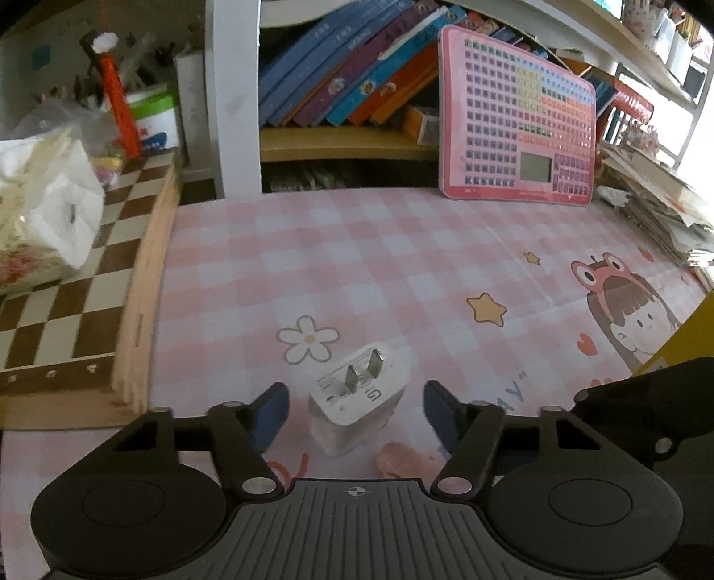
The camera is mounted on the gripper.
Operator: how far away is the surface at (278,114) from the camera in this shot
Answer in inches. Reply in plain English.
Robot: The surface at (278,114) lies at roughly 13.3 inches from the camera.
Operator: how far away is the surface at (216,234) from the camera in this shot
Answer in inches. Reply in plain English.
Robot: The surface at (216,234) lies at roughly 10.7 inches from the camera.
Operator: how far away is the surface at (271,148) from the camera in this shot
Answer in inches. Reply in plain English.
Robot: The surface at (271,148) lies at roughly 12.6 inches from the camera.
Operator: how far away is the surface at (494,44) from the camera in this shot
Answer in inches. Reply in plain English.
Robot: The surface at (494,44) lies at roughly 11.4 inches from the camera.
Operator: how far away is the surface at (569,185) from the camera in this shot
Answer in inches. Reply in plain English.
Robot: The surface at (569,185) lies at roughly 16.2 inches from the camera.
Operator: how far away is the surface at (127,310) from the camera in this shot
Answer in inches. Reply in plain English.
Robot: The surface at (127,310) lies at roughly 6.1 inches from the camera.
